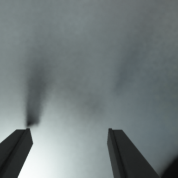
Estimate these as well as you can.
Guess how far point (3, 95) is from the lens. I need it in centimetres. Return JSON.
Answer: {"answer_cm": 8.3}
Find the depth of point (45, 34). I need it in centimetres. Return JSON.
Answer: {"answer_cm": 8.3}
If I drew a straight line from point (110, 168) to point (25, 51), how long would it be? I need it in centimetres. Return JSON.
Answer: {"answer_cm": 11.9}
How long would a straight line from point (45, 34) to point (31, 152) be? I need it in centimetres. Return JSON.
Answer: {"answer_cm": 8.6}
